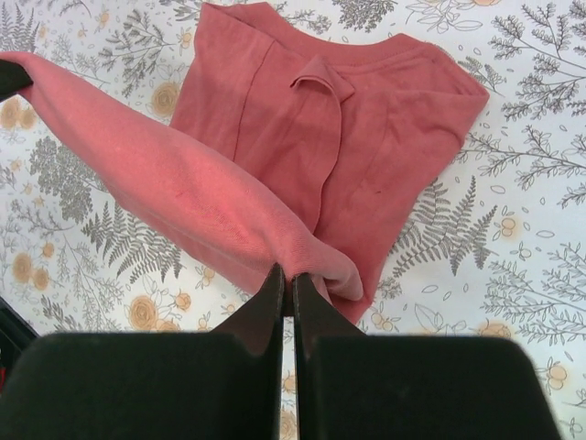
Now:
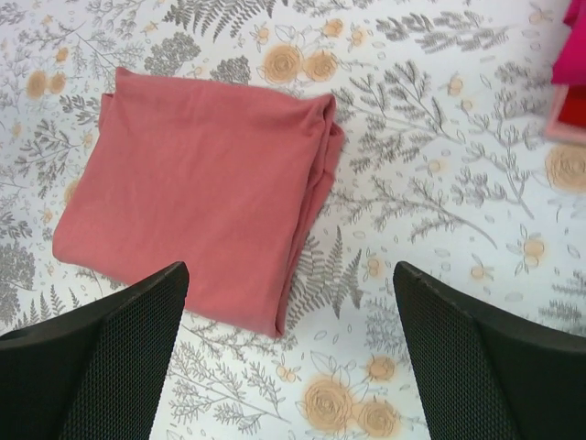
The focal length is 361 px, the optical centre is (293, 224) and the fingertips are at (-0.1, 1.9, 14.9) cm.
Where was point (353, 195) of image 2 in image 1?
[499, 144]
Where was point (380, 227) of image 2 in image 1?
[525, 185]
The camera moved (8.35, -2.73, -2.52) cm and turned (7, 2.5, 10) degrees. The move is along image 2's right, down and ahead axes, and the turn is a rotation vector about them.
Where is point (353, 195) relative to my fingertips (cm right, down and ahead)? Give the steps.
Same point in image 1: (499, 144)
Lens distortion: small
Corrected for the turn = (499, 144) rotated by (-7, -2.5, -10) degrees = (462, 159)
Parallax in x = 462 - 353 = 109 px
Pixels from centre = 462 - 293 = 169 px
Depth = (focal length * move right - pixels from centre * move ahead) / parallax = (361 * 8.35 - 169 * (-2.52)) / 109 = (3014.35 - (-425.88)) / 109 = 3440.23 / 109 = 31.6 cm
Right of the camera = (x - centre x) * depth / focal length = (353 - 293) * 31.6 / 361 = 5.3 cm
Down from the camera = (y - centre y) * depth / focal length = (195 - 224) * 31.6 / 361 = -2.5 cm
Offset = (right, down, depth) - fingertips = (5.3, -2.5, 31.6) - (-0.1, 1.9, 14.9) = (5.4, -4.4, 16.7) cm
If I closed now, would that point be between the fingertips? no
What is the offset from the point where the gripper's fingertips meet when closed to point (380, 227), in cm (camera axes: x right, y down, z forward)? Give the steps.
Same point in image 1: (525, 185)
Lens distortion: small
Corrected for the turn = (525, 185) rotated by (-7, -2.5, -10) degrees = (495, 193)
Parallax in x = 495 - 380 = 115 px
Pixels from centre = 495 - 293 = 202 px
Depth = (focal length * move right - pixels from centre * move ahead) / parallax = (361 * 8.35 - 202 * (-2.52)) / 115 = (3014.35 - (-509.04)) / 115 = 3523.39 / 115 = 30.6 cm
Right of the camera = (x - centre x) * depth / focal length = (380 - 293) * 30.6 / 361 = 7.4 cm
Down from the camera = (y - centre y) * depth / focal length = (227 - 224) * 30.6 / 361 = 0.3 cm
Offset = (right, down, depth) - fingertips = (7.4, 0.3, 30.6) - (-0.1, 1.9, 14.9) = (7.5, -1.6, 15.7) cm
If I closed now, would that point be between the fingertips? no
